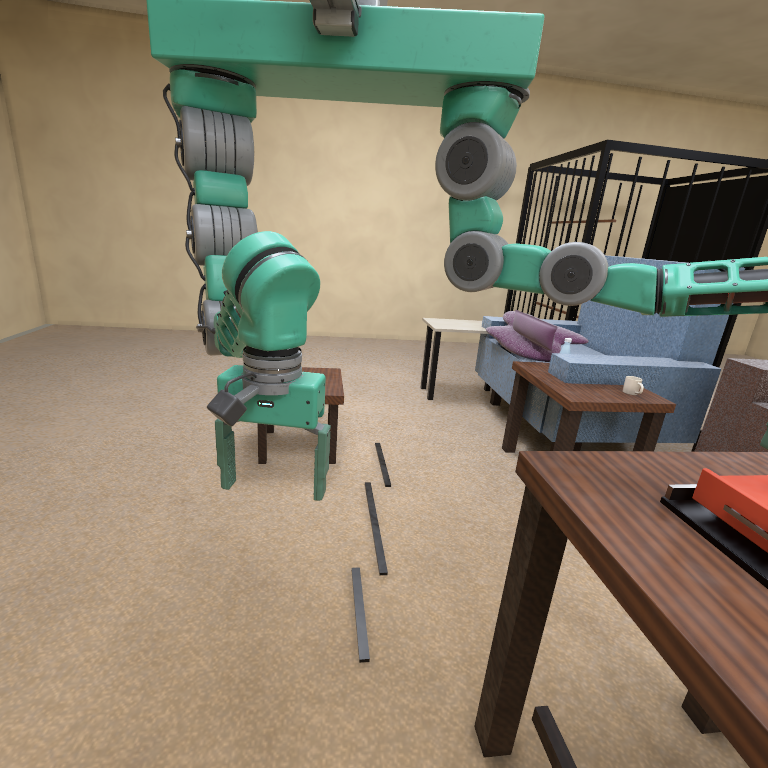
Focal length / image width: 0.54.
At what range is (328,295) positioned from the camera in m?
4.869

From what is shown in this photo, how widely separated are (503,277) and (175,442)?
2183 millimetres

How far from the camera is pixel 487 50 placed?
24.71 inches

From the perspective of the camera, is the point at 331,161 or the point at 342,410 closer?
the point at 342,410

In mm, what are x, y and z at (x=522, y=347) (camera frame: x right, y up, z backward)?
(845, 223, -2628)

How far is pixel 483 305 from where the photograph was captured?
515.0cm

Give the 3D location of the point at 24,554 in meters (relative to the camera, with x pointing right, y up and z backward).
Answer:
(-1.279, -0.607, -1.532)

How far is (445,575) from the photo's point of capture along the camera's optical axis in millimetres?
1592

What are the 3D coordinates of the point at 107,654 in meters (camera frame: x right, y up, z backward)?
(-0.776, -0.760, -1.209)

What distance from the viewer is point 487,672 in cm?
103.1

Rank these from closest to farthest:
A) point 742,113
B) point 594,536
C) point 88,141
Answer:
1. point 594,536
2. point 88,141
3. point 742,113

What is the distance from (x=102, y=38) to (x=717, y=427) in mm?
5561

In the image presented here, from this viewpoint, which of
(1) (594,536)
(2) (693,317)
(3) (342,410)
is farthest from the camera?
(3) (342,410)

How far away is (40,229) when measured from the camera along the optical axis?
4279 mm

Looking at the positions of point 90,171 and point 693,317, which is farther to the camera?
point 90,171

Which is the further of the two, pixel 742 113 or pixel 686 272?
pixel 742 113

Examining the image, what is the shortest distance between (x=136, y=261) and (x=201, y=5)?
4.543 m

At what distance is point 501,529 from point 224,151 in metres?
1.722

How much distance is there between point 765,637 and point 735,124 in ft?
21.156

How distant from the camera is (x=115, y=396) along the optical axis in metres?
2.911

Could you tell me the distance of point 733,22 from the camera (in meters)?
3.196

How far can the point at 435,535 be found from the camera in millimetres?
1802

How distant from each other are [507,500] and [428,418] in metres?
0.980
